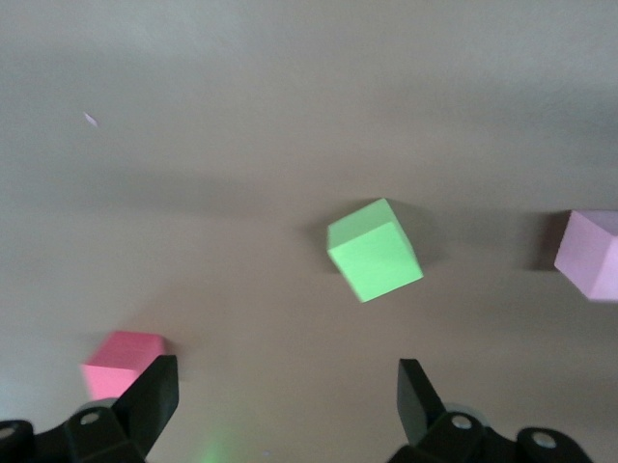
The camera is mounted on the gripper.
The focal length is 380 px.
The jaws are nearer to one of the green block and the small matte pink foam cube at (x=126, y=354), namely the green block.
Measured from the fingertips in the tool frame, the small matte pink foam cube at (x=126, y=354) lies 20.3 cm left, 9.7 cm down and 25.3 cm forward.
